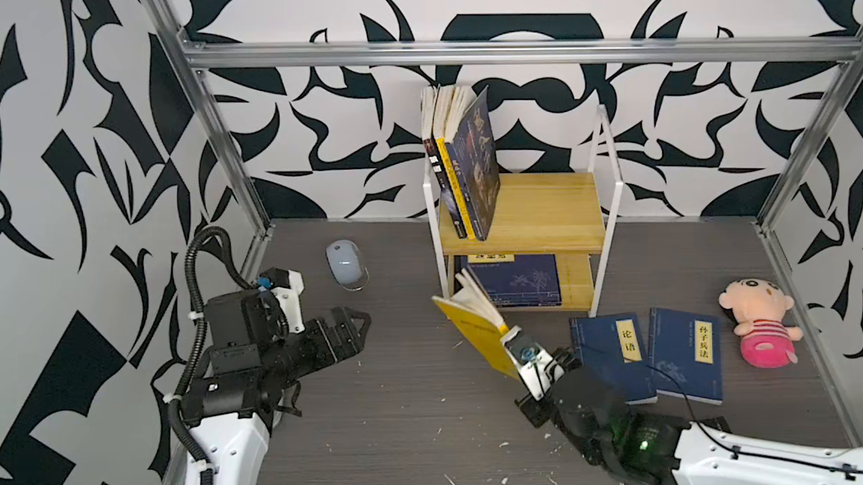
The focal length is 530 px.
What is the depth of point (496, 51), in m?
1.005
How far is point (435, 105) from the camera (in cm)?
82.6
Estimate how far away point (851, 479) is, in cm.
46.0
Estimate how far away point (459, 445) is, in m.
0.905
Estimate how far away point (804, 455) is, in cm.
49.6
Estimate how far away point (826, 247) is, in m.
1.082
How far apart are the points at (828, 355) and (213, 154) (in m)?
1.314
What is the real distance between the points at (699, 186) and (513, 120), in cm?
46.6
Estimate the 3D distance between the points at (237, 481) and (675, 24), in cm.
95.9
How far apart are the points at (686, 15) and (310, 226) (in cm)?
90.8
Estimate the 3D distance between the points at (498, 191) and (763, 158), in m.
0.612
